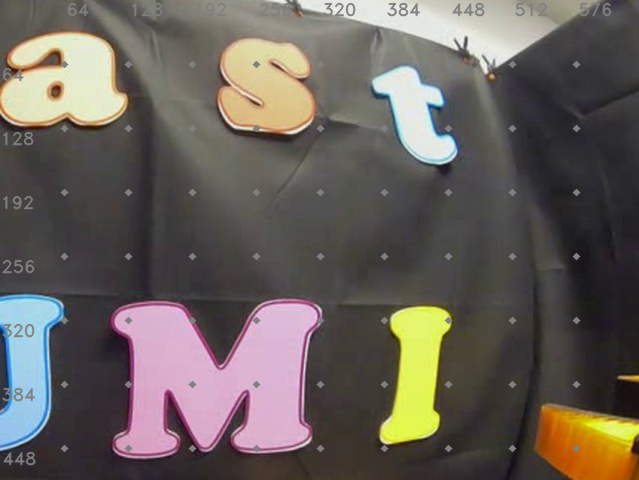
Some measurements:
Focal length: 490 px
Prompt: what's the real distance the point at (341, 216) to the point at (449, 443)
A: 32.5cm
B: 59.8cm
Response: B: 59.8cm

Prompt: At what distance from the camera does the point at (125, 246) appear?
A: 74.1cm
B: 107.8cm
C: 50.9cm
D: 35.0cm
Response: A: 74.1cm

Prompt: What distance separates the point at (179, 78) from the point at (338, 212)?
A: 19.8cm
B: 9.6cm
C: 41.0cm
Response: C: 41.0cm

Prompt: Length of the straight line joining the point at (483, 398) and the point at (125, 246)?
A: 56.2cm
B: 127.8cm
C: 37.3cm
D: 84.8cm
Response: D: 84.8cm

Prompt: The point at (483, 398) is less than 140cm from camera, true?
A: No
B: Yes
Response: B: Yes

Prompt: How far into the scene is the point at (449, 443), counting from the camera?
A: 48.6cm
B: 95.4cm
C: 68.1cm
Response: B: 95.4cm

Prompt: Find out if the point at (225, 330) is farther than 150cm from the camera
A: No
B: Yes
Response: A: No

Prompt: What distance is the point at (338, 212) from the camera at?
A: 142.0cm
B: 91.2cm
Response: B: 91.2cm

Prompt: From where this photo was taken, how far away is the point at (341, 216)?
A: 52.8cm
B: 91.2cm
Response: B: 91.2cm

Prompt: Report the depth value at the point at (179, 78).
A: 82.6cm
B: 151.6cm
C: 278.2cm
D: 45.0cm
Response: A: 82.6cm

